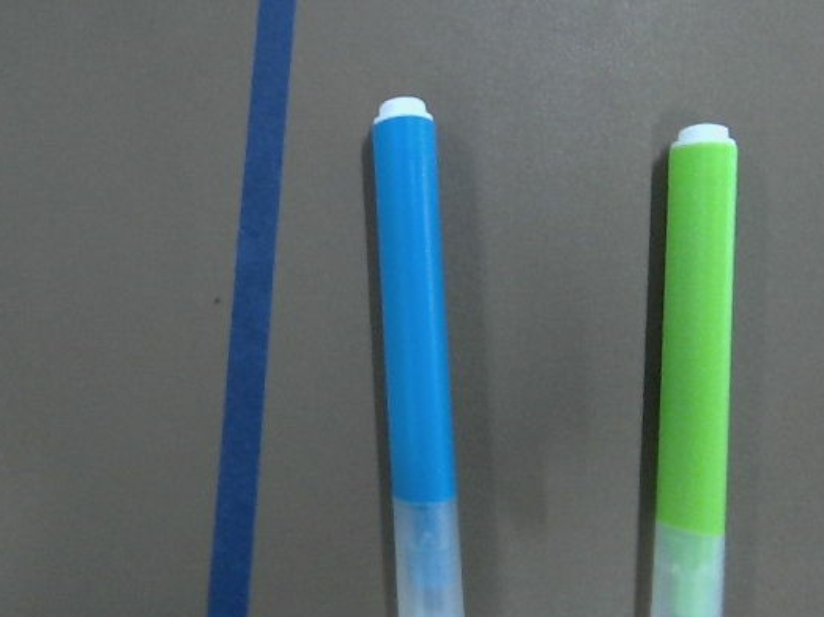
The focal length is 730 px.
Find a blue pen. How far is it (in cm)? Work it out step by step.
Position in the image: (429, 565)
Edges: (384, 359), (446, 356)
Apparent span = sqrt((446 - 384)^2 + (359 - 356)^2) = 62 px
True span ≈ 1.5 cm
Depth = focal length * true span / apparent span = 730 * 1.5 / 62 = 17.7 cm
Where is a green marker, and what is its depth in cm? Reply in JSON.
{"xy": [705, 153], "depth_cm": 17.7}
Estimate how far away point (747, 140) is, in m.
0.191
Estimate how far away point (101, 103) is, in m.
0.195
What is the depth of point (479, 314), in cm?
18.6
